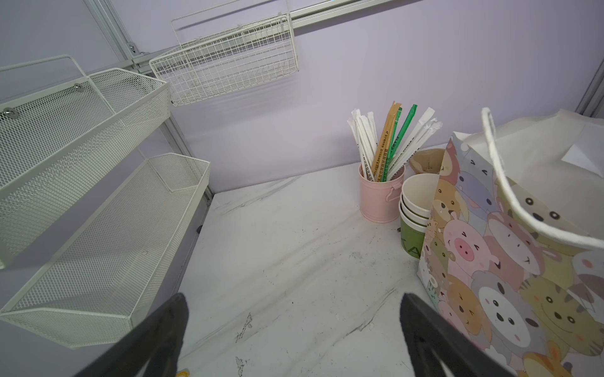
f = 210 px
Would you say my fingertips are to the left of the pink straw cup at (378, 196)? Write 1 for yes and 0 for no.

1

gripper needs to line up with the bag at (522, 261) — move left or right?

right

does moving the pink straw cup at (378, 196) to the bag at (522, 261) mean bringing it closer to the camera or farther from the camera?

closer

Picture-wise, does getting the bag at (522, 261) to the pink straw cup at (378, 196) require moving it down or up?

up

